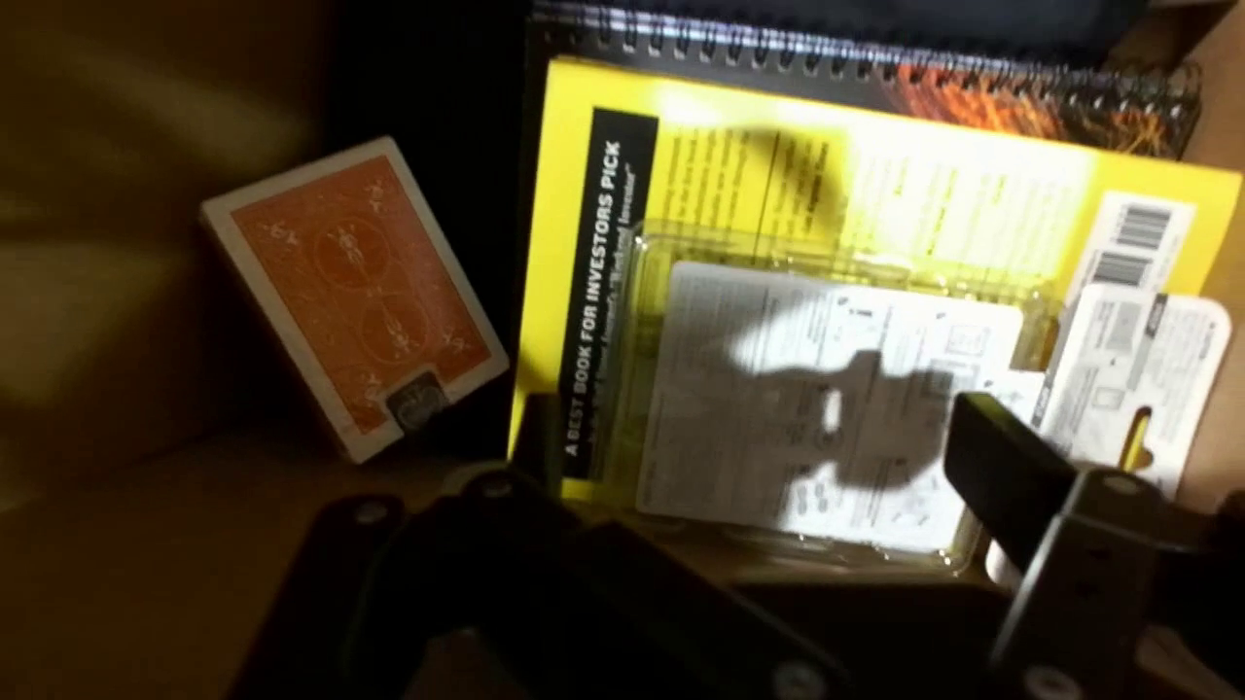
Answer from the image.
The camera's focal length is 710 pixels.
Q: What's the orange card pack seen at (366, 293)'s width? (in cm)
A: 6.8 centimeters
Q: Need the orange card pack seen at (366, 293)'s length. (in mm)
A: 97 millimeters
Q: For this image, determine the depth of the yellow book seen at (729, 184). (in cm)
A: 22.6 centimeters
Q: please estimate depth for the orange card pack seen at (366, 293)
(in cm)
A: 25.1 centimeters
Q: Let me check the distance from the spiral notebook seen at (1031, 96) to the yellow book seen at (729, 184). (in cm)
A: 10.1 centimeters
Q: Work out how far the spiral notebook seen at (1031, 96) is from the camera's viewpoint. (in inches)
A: 9.0 inches
